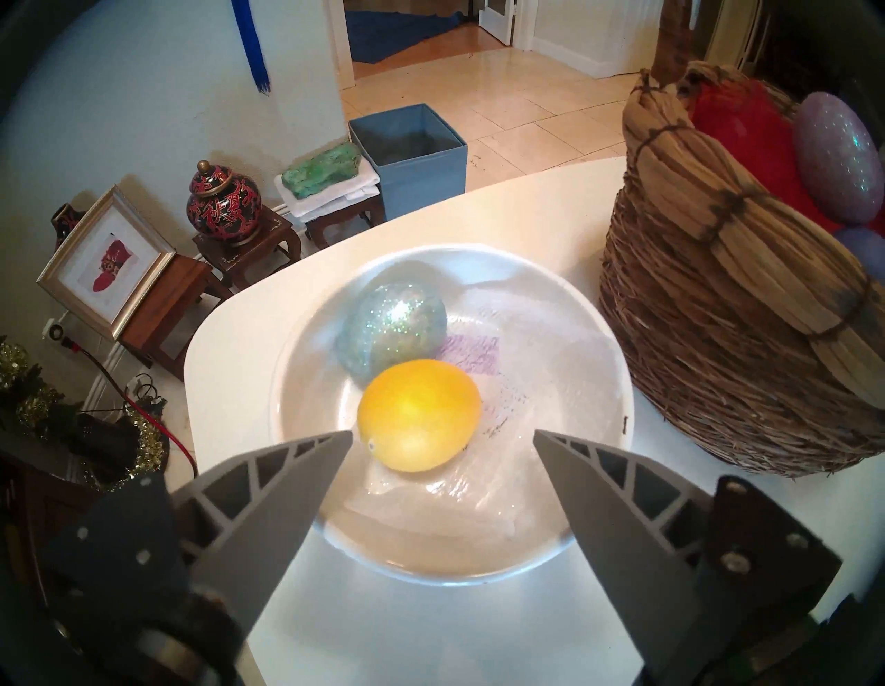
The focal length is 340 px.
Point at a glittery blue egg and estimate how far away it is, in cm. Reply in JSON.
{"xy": [393, 325], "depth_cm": 14.1}
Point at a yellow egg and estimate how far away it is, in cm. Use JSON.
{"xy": [418, 415], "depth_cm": 11.7}
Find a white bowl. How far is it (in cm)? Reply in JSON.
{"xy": [602, 335], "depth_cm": 13.4}
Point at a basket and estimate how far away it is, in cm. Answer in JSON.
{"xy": [710, 365], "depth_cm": 11.8}
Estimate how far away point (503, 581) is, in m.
0.135
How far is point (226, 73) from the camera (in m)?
0.777
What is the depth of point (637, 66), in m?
2.331
